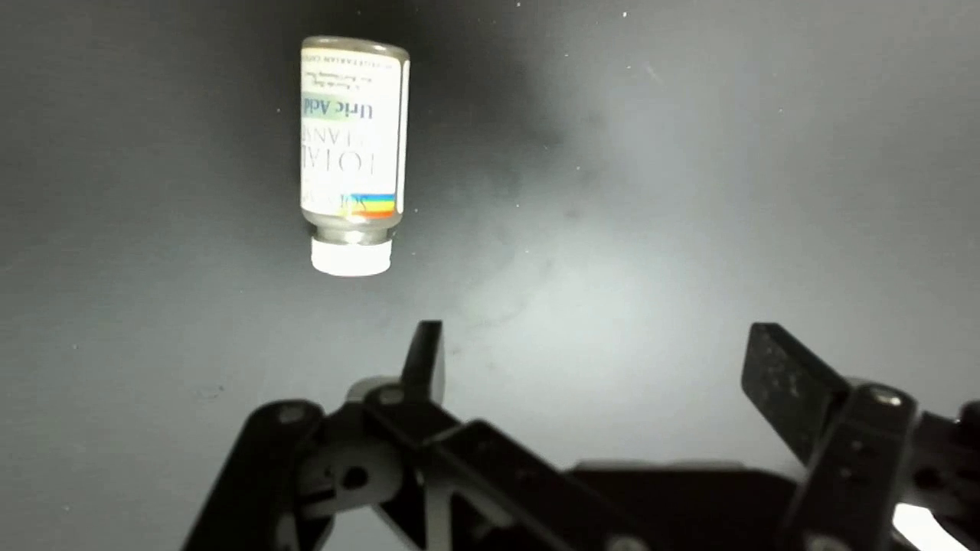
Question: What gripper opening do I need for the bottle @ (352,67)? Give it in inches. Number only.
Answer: 1.8

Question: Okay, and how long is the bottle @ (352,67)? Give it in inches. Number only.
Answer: 4.3

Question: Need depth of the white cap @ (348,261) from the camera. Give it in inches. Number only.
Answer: 10.8

